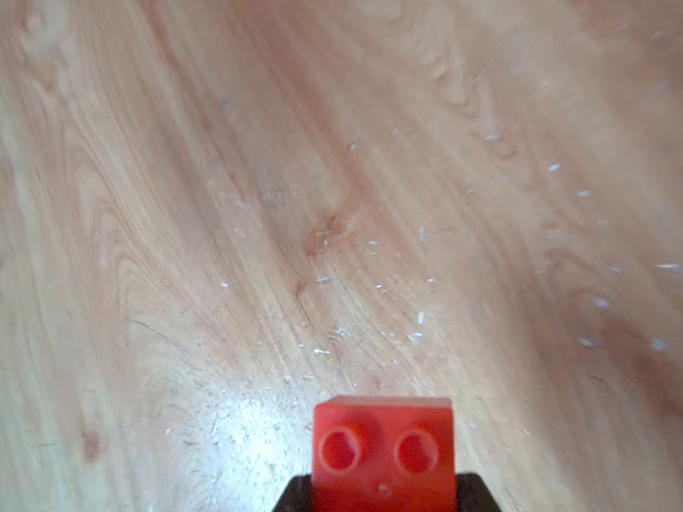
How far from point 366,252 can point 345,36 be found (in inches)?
4.84

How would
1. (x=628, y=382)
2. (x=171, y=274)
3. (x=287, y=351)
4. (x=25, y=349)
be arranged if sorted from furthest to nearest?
1. (x=25, y=349)
2. (x=171, y=274)
3. (x=287, y=351)
4. (x=628, y=382)

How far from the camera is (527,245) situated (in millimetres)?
182

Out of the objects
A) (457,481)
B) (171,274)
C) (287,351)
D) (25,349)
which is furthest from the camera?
(25,349)

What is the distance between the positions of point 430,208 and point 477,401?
0.297 feet

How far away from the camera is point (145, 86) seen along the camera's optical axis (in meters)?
0.280

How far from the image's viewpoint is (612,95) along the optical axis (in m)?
0.184

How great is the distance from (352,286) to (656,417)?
0.146 m

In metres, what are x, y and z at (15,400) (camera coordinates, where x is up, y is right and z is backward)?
(-0.081, -0.193, -0.258)

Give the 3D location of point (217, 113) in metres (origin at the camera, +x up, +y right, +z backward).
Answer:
(0.081, -0.074, -0.257)

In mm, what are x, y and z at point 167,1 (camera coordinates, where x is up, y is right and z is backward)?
(161, -116, -290)

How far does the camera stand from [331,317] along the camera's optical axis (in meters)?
0.206

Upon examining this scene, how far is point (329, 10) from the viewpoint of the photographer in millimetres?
247

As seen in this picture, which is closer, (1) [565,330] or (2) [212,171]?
(1) [565,330]

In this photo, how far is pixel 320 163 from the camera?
8.93 inches

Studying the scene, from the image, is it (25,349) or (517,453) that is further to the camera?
(25,349)

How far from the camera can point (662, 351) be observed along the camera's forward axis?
0.509ft

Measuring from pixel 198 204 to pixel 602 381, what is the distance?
229 mm

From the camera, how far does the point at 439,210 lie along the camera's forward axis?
200 mm

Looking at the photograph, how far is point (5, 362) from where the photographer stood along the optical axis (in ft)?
0.876

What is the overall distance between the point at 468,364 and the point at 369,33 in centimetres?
18.1

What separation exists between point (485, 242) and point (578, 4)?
0.420 ft

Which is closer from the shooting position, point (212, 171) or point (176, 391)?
point (176, 391)
